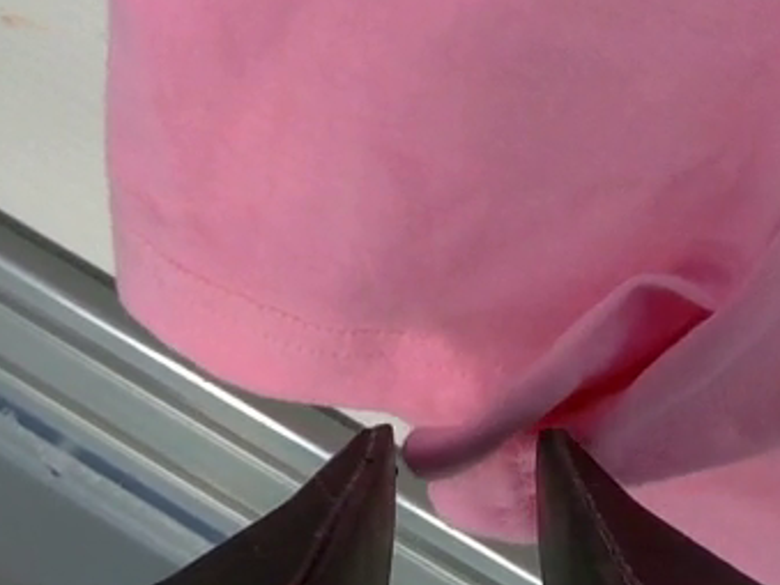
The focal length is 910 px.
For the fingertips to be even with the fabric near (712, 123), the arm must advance 2.3 cm.
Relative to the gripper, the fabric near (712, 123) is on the right.
